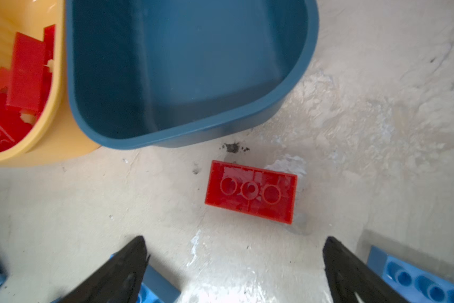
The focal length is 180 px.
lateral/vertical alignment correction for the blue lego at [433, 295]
115 millimeters right, 29 millimeters down
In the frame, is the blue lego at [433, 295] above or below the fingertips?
below
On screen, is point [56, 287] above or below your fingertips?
below
